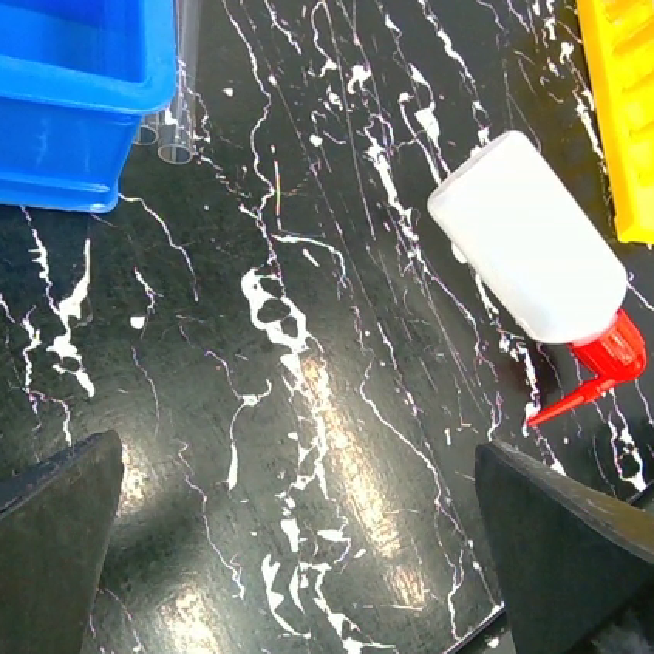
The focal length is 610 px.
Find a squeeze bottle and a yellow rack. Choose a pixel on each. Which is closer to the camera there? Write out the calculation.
Squeeze bottle: at (507, 212), depth ≈ 29.2 cm
Yellow rack: at (631, 68), depth ≈ 42.8 cm
Compare the depths: 29.2 < 42.8
Closer: squeeze bottle
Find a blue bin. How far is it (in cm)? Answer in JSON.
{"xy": [16, 101], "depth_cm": 16.9}
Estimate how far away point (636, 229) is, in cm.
40.0
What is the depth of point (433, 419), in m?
0.308
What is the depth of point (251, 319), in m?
0.273
